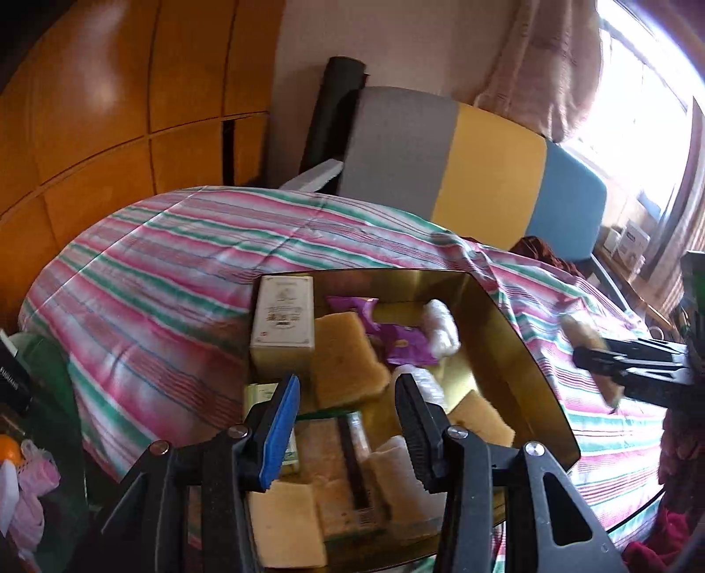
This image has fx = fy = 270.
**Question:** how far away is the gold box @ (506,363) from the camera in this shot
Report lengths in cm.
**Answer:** 27.3 centimetres

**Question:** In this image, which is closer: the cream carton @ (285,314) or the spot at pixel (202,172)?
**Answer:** The cream carton @ (285,314)

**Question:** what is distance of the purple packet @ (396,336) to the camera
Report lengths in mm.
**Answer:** 264 millimetres

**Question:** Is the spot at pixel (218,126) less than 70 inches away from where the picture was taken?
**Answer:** Yes

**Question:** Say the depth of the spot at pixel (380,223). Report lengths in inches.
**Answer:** 19.8 inches

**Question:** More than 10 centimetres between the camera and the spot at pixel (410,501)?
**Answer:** Yes

